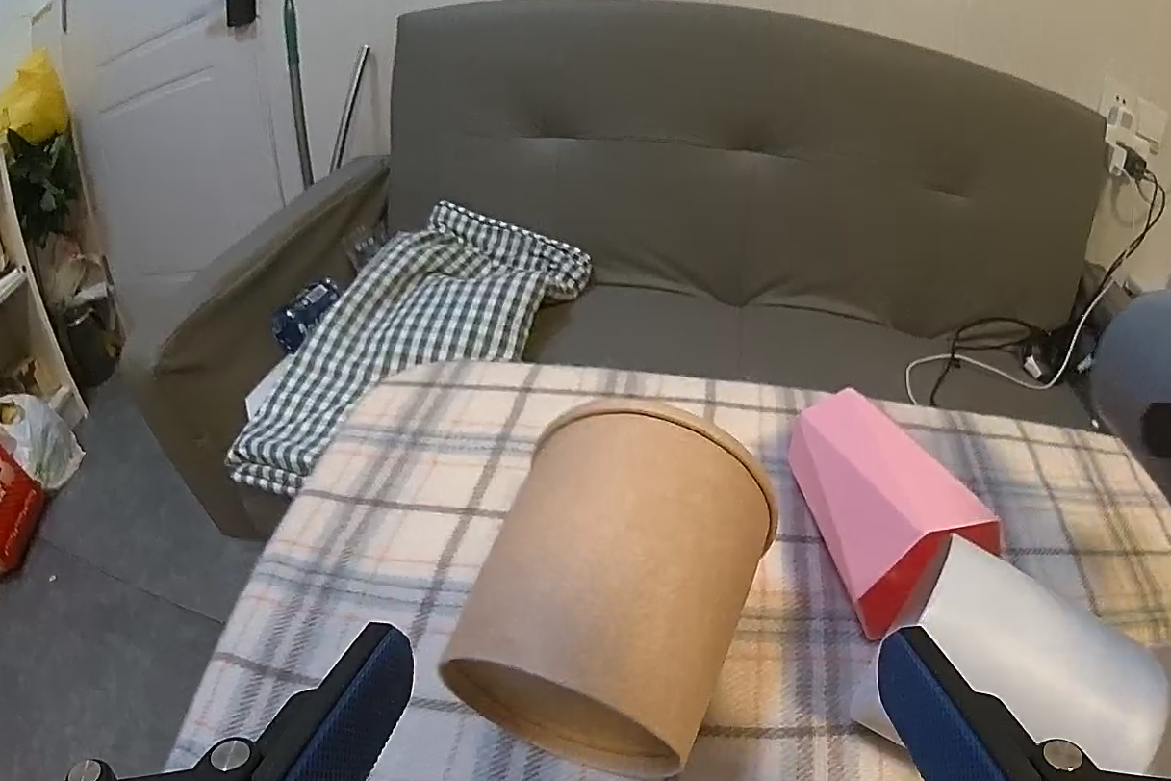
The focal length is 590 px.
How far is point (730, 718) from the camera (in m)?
0.189
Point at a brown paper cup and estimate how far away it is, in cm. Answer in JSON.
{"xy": [598, 620], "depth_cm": 13.5}
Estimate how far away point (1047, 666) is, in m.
0.135
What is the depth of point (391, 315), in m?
0.663
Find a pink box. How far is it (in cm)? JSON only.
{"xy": [881, 498], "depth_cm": 19.9}
